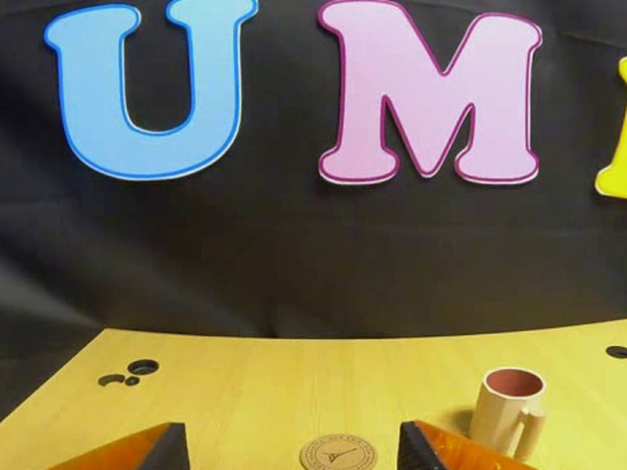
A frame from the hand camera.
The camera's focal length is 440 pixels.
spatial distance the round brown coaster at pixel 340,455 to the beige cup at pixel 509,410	7.9 inches
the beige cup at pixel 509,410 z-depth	16.4 inches
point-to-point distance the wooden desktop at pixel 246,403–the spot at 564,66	30.7 inches
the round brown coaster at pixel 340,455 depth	17.4 inches
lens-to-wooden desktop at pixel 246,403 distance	21.6 inches
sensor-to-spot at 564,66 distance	23.5 inches
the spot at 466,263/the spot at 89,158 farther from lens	the spot at 466,263
